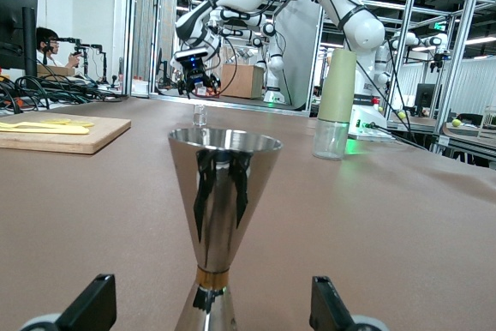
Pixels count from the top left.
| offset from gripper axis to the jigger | 0.6 centimeters to the right; 6.2 centimeters up |
